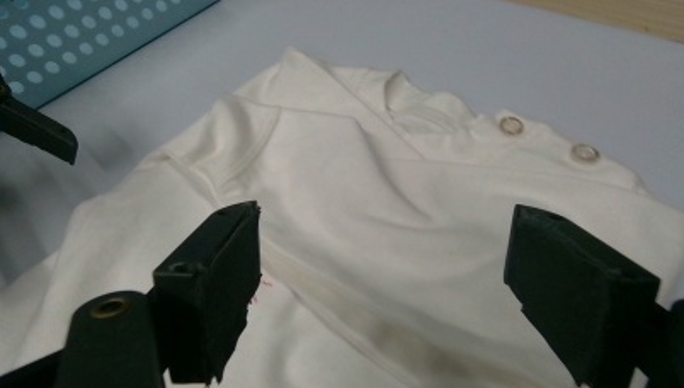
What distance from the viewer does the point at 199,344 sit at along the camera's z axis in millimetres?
66

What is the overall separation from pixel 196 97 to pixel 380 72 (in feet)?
0.469

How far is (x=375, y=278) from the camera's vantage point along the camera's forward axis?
17.4cm

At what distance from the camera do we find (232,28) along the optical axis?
340 mm

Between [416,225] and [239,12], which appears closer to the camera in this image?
[416,225]

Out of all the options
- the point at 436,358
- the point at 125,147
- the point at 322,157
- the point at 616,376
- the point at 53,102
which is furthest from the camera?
the point at 53,102

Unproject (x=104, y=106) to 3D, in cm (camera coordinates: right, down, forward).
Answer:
(-19.2, -7.1, 30.1)

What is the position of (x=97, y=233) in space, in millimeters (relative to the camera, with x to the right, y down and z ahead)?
(-139, 23, 211)

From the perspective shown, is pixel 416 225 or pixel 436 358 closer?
pixel 436 358

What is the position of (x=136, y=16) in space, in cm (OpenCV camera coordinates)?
(-17.9, -15.6, 32.6)

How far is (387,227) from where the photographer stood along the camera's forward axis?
0.619 feet

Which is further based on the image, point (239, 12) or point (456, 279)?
point (239, 12)

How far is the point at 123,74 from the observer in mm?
326

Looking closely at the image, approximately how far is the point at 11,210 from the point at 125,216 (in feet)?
0.323

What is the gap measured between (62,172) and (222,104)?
126mm

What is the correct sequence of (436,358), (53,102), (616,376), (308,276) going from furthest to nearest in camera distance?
1. (53,102)
2. (308,276)
3. (436,358)
4. (616,376)

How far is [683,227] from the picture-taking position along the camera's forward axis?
0.162 metres

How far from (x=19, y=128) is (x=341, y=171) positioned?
0.186m

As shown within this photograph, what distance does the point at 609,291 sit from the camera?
0.065 meters

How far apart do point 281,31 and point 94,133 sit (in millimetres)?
171

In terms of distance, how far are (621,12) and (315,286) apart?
1.071ft

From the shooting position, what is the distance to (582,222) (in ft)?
0.546

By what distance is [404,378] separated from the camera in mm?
145
